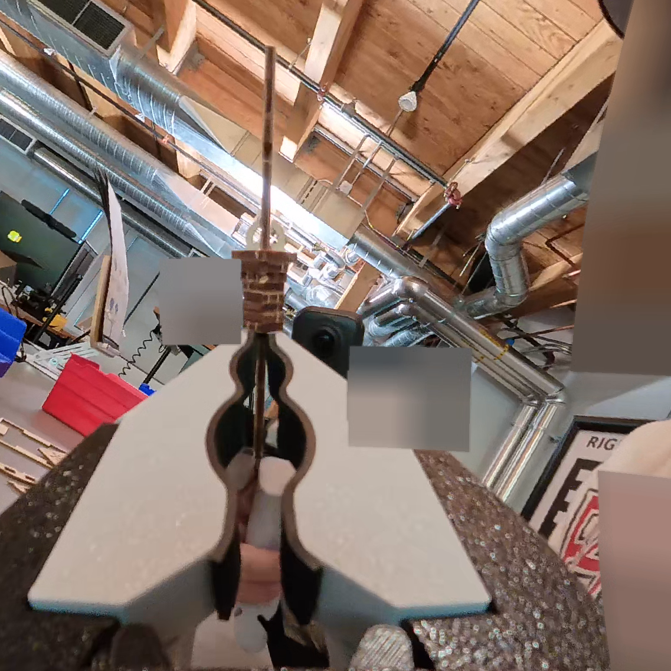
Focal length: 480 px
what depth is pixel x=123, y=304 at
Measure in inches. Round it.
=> Around 52 inches.
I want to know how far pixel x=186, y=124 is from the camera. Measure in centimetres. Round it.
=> Around 377 centimetres.
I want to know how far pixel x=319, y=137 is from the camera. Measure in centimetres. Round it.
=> Around 441 centimetres.
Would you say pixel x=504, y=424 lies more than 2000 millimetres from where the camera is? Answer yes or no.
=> Yes.
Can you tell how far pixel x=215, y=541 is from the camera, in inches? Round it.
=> Around 3 inches.
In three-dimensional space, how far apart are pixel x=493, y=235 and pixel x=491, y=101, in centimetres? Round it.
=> Around 87 centimetres.
